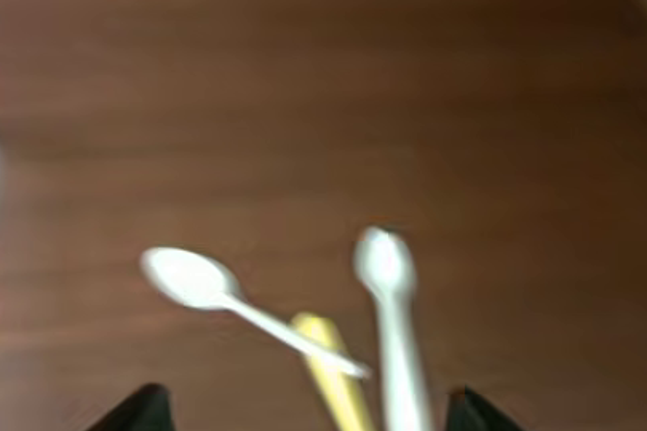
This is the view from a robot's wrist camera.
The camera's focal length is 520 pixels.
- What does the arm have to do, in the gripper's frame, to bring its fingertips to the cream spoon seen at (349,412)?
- To get to the cream spoon seen at (349,412): 2.7 centimeters to the right, 19.4 centimeters down and 19.4 centimeters forward.
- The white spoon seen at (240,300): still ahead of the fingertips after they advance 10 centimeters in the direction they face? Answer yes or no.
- yes
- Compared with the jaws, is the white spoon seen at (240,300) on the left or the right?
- Hmm, left.
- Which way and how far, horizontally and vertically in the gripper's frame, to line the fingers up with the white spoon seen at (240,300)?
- The sideways and vertical offset from the gripper's axis to the white spoon seen at (240,300) is 5.0 centimeters to the left and 14.0 centimeters down.
